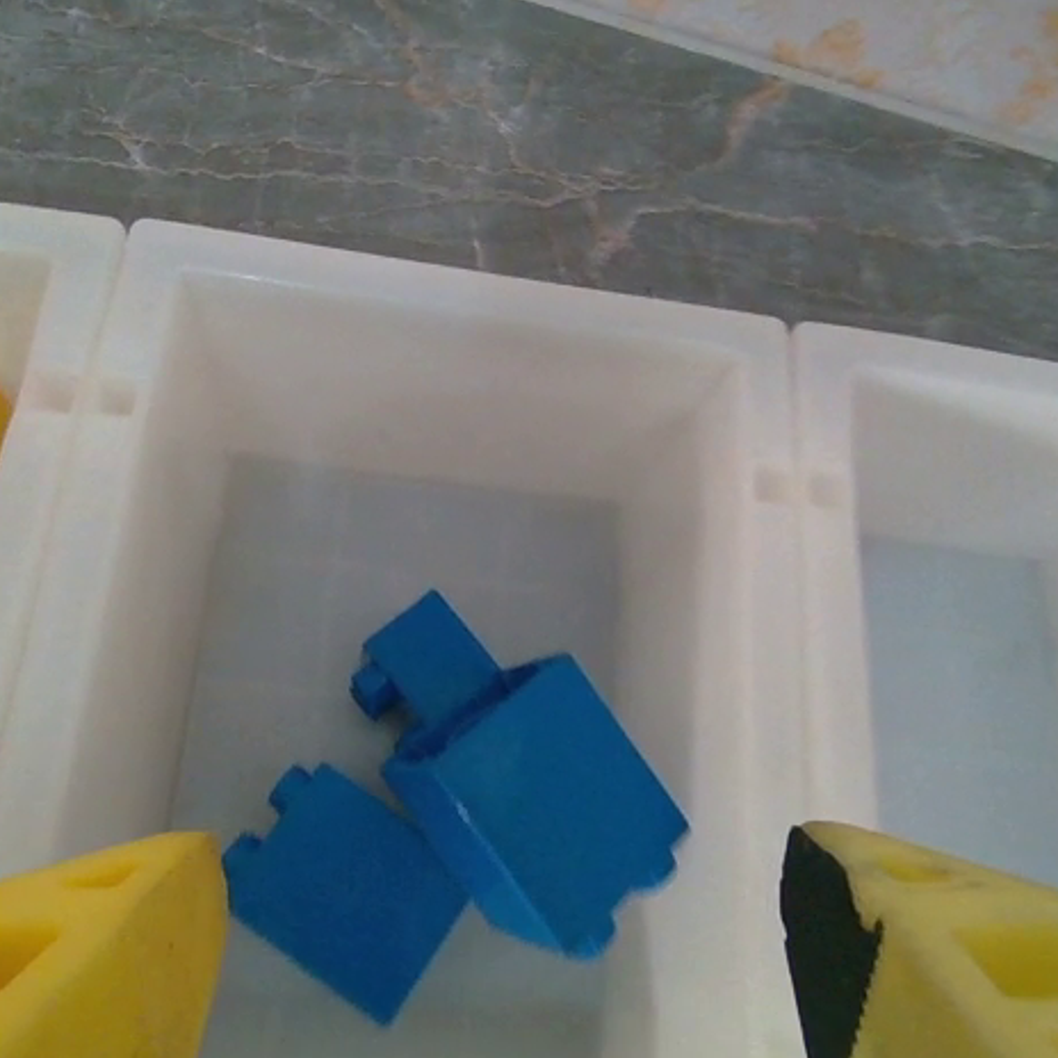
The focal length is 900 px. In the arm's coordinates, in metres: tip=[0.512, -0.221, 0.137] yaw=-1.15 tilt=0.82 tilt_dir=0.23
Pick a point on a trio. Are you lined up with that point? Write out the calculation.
Trio: at (530, 792)
Going straight down, the gripper lands at: (413, 871)
Error right in the image ≈ 0.015 m
Error up in the image ≈ 0.012 m
Image right, in the arm's axes = (cos(yaw), sin(yaw)) = (cos(-1.15), sin(-1.15)) = (0.408, -0.913)
Image up, in the arm's axes = (-sin(yaw), cos(yaw)) = (0.913, 0.408)
Move = error right · image right + error up · image up = 0.015 · (0.408, -0.913) + 0.012 · (0.913, 0.408) = (0.017, -0.009) m
Goal = tip + move = (0.512, -0.221) + (0.017, -0.009) = (0.529, -0.230) m
Length of the move = √(0.017² + (-0.009)²) = 0.019 m
Lined up (within 0.02 m)? 0.019 < 0.02, so yes
